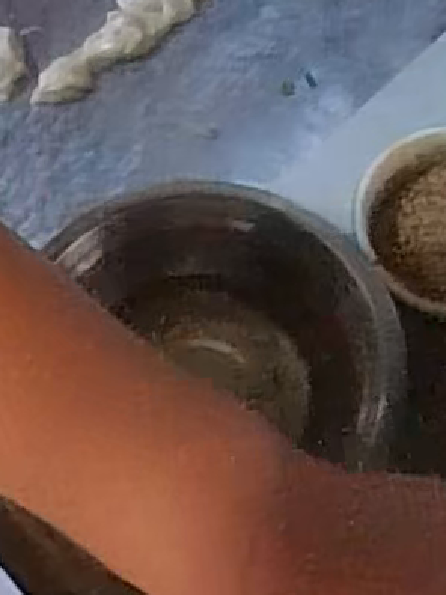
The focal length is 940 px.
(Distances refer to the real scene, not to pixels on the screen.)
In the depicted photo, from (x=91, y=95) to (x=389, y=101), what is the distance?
6.37 inches

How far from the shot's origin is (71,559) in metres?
0.273

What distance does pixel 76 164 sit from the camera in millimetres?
506

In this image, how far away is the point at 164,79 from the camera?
51.1 centimetres

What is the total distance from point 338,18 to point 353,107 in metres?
0.068

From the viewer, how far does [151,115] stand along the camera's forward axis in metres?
0.506

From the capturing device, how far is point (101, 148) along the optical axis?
0.504m

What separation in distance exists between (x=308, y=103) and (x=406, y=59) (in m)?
0.057

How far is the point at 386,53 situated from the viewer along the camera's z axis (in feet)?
1.658

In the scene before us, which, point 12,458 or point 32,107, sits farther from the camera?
point 32,107

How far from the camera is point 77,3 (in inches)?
21.54

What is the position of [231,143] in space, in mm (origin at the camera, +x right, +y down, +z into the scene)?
(4, -83, 500)

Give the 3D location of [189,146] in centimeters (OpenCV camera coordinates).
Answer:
(-1.8, -8.1, 50.2)

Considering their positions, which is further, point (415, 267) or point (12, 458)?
point (415, 267)

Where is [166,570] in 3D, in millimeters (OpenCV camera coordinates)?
(-15, 73, 259)

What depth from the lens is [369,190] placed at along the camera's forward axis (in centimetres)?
41.6

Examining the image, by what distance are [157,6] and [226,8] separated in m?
0.042

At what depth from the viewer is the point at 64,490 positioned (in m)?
0.269

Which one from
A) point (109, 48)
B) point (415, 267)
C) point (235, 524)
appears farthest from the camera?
point (109, 48)

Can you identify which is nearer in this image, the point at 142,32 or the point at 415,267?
the point at 415,267

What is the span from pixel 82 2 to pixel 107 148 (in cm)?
10.7

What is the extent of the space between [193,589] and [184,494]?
0.024m

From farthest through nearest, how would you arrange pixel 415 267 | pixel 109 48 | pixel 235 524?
pixel 109 48 > pixel 415 267 > pixel 235 524
